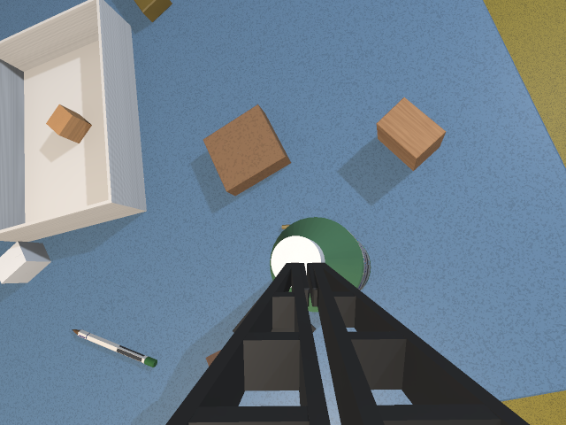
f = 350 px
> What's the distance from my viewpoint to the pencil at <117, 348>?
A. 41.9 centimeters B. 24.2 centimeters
A. 41.9 centimeters
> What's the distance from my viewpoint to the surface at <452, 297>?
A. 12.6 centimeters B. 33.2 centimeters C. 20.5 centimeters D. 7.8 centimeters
B. 33.2 centimeters
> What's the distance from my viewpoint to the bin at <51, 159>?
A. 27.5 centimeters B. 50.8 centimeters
B. 50.8 centimeters
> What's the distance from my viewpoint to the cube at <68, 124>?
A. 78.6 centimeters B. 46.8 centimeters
B. 46.8 centimeters
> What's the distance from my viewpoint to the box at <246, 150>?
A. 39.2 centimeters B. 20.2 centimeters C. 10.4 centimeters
A. 39.2 centimeters
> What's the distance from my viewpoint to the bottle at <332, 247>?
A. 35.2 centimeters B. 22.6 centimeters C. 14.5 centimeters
B. 22.6 centimeters
